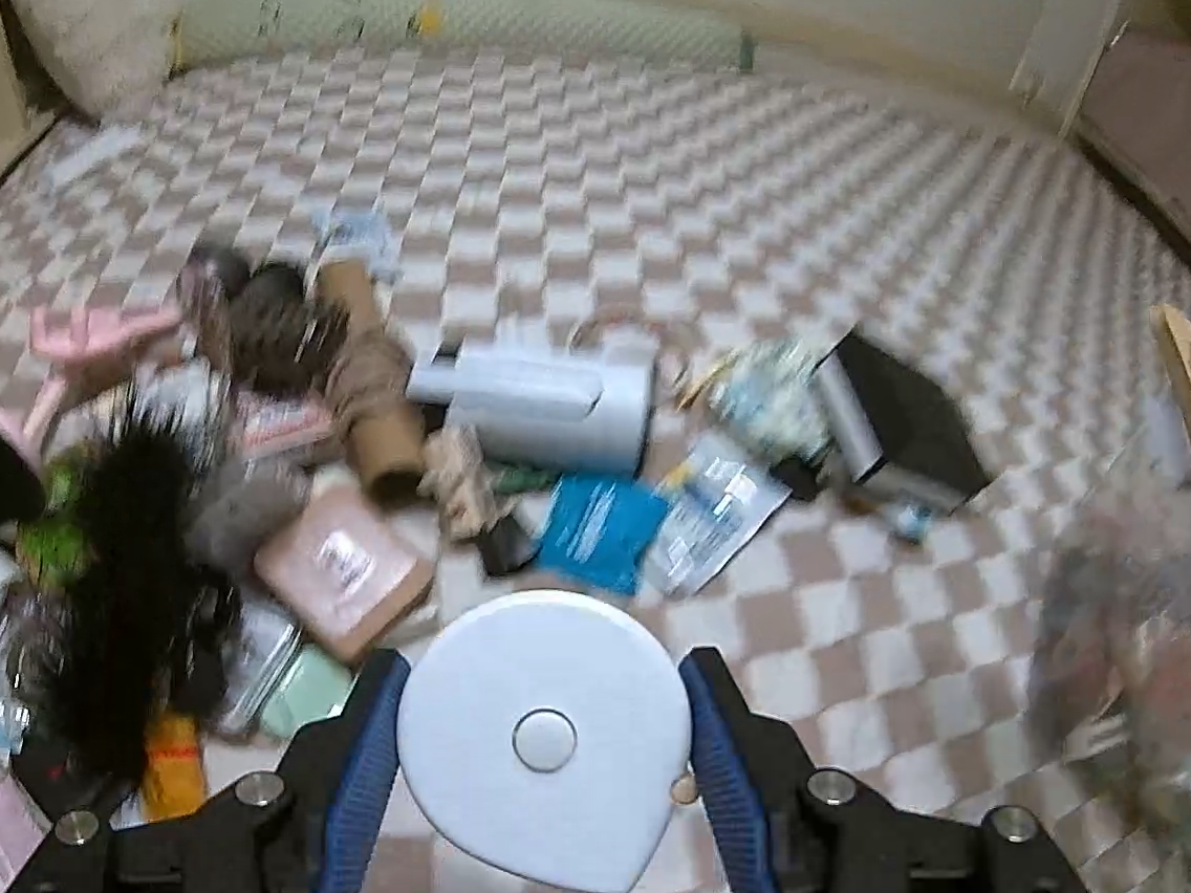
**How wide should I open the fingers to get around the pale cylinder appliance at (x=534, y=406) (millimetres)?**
Roughly 65 mm.

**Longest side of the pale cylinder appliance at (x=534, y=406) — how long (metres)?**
Roughly 0.13 m.

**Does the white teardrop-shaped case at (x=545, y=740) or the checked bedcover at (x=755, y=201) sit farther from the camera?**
The checked bedcover.

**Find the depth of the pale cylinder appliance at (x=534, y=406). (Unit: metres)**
Roughly 0.35 m.

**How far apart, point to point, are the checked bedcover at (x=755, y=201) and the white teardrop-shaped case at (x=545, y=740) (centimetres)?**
Roughly 64 cm.

